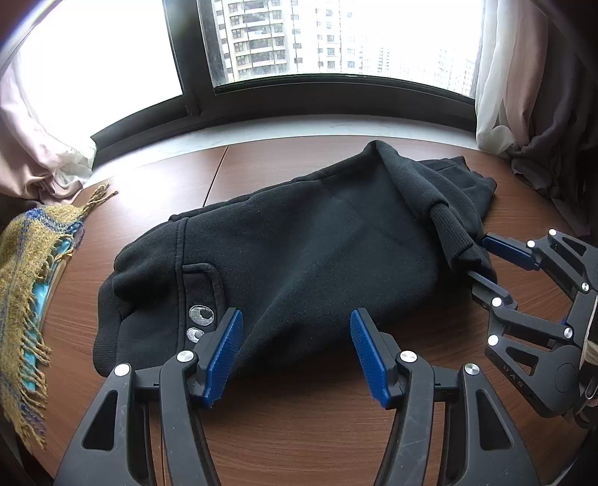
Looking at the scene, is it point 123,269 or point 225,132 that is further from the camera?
point 225,132

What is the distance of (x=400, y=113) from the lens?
44.2 cm

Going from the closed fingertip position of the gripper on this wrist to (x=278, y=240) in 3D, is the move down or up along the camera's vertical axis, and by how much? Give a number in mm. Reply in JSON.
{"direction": "up", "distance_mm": 46}

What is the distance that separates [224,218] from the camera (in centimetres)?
18.8

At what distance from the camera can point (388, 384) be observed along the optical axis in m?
0.060

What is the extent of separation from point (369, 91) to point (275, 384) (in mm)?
556

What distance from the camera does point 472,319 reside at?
0.171 meters

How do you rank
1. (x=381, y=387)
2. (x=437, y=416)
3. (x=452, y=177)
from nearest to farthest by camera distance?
(x=381, y=387) → (x=437, y=416) → (x=452, y=177)

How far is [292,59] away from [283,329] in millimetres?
540

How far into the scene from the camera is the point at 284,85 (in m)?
0.393

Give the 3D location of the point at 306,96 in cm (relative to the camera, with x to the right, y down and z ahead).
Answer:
(2.2, -34.6, 41.9)

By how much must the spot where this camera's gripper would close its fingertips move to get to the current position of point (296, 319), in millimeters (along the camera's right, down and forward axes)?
(1, 5, 6)

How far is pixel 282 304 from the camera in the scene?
143 mm

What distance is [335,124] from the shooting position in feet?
1.387

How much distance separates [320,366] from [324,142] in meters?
0.356

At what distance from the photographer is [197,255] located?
16.5cm

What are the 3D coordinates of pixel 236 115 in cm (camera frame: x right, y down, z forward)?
(-13.7, -32.0, 44.9)

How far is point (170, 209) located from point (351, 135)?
0.341 meters

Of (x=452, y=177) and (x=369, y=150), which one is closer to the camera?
(x=369, y=150)

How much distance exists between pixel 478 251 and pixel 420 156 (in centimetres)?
28.0

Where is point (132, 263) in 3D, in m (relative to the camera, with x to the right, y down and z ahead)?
(-0.142, 0.008, 0.163)

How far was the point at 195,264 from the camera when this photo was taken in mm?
160

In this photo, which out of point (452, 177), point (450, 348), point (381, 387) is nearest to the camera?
point (381, 387)

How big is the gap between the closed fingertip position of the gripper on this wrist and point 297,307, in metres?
0.011

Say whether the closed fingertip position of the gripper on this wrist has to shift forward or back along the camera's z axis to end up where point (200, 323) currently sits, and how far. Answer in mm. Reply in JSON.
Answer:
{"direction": "forward", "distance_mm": 20}

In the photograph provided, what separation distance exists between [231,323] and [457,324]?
0.200 m

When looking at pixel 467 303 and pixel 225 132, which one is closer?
pixel 467 303
